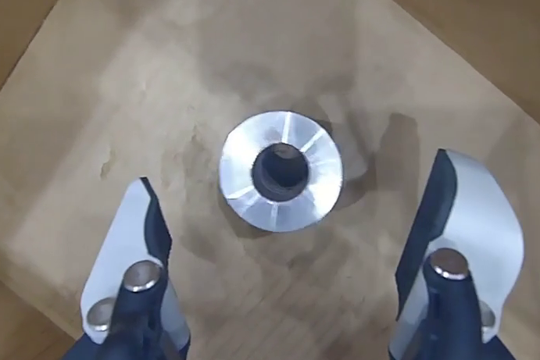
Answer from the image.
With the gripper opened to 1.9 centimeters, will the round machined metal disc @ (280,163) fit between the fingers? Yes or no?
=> No
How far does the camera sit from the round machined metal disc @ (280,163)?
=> 125 millimeters
